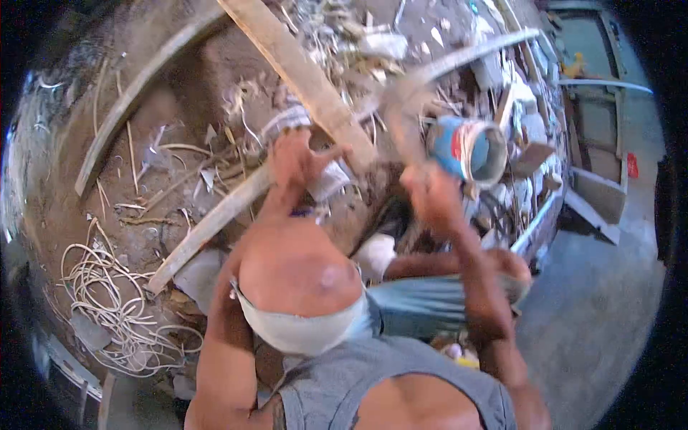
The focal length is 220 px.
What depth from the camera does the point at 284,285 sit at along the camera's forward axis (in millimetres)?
155

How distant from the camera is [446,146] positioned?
0.535 metres

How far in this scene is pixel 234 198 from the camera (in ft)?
1.403

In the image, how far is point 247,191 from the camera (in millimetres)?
433

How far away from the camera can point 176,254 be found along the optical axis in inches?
16.56

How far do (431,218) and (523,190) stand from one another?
91.6 centimetres

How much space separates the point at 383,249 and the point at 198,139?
0.567m

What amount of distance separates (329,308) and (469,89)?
0.821m

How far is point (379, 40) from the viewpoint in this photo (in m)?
0.470

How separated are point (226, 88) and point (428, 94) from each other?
58.1 centimetres

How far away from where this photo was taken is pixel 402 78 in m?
0.535

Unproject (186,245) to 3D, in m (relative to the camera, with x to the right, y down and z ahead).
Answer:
(-0.345, 0.081, 0.418)

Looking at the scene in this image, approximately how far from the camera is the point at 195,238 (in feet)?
1.376

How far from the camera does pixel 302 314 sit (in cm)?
15.4

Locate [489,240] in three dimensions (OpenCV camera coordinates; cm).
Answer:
(66.3, 12.8, 77.8)

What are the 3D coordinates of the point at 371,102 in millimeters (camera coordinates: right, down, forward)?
(97, -300, 553)
